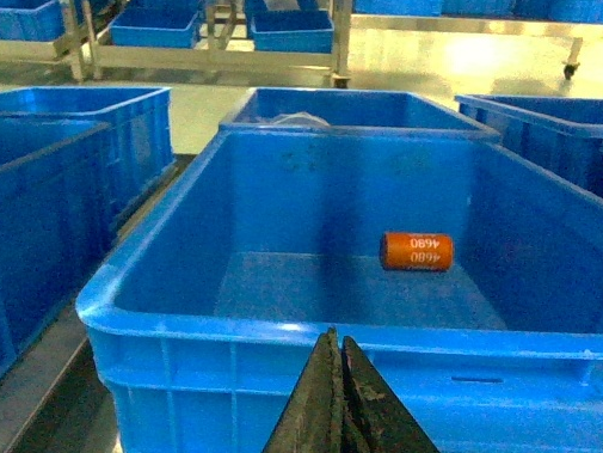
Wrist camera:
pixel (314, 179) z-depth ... 58 centimeters.
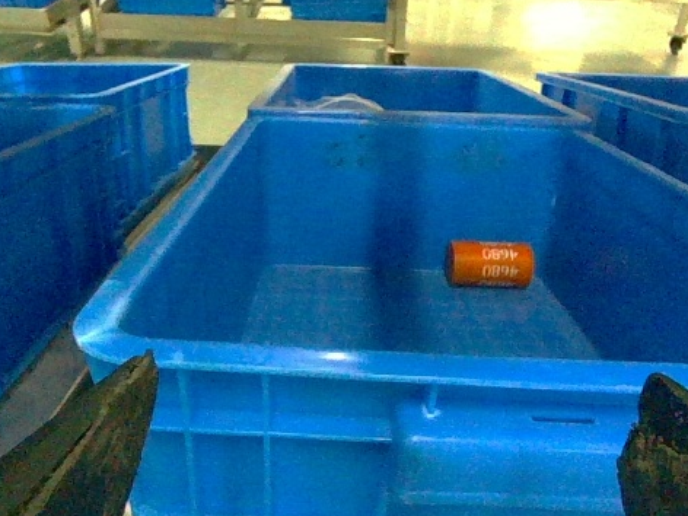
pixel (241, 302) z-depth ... 48 centimeters.
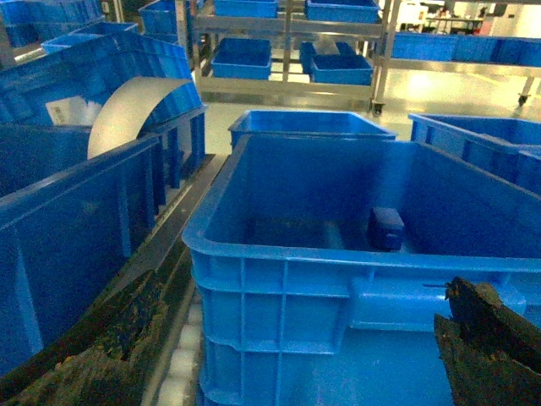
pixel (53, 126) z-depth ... 56 centimeters.
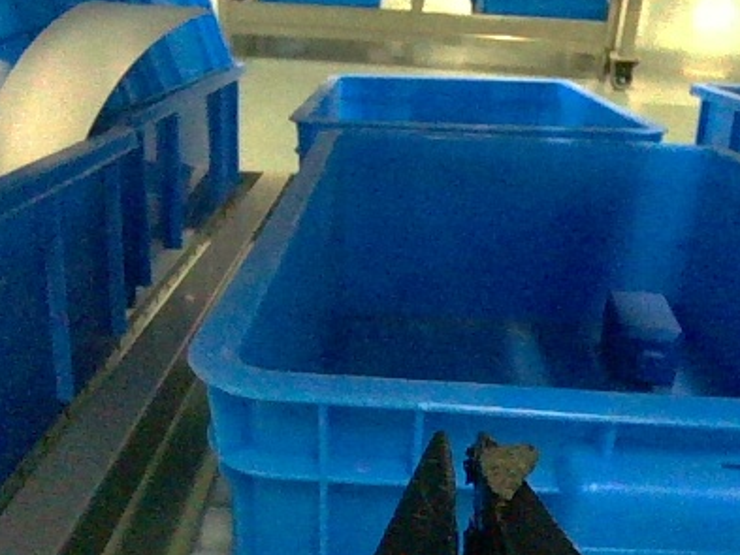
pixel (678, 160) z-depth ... 58 centimeters.
